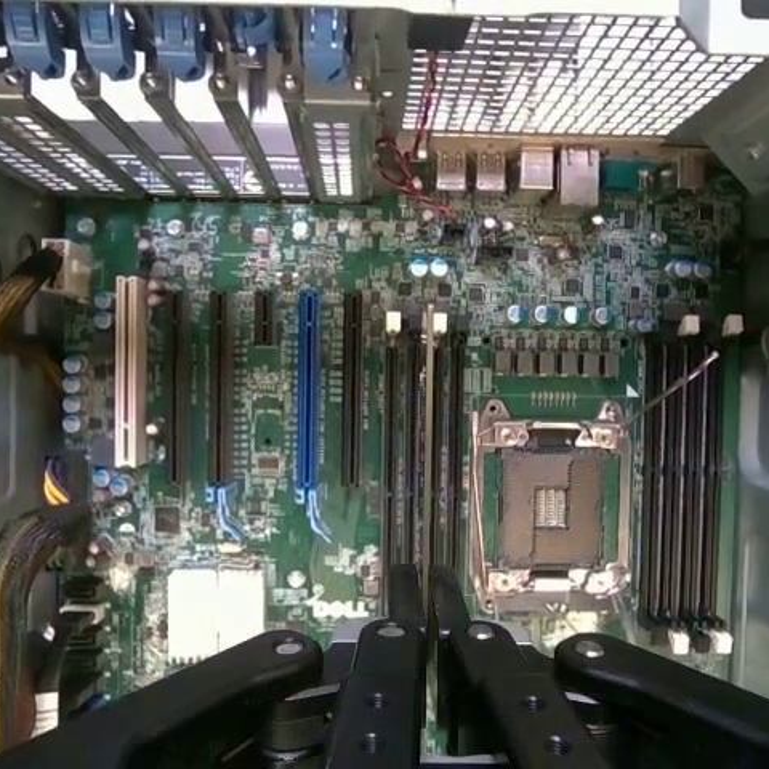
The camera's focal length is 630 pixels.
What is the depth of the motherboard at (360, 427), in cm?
30.2
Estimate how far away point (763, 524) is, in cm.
28.8
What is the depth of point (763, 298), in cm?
28.7
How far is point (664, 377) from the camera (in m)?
0.30
